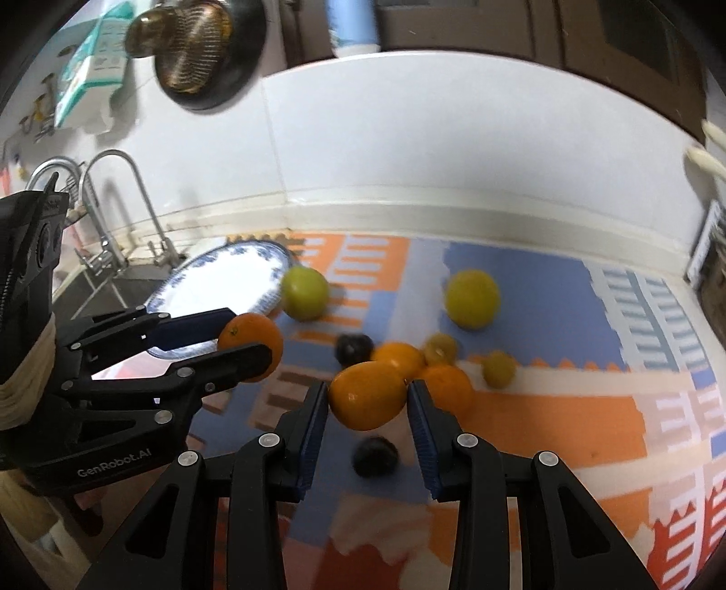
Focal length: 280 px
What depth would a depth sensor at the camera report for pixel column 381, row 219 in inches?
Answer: 14.6
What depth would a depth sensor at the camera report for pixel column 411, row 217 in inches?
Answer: 14.0
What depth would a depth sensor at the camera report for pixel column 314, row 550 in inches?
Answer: 4.6
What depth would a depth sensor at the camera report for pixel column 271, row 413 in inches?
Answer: 7.5
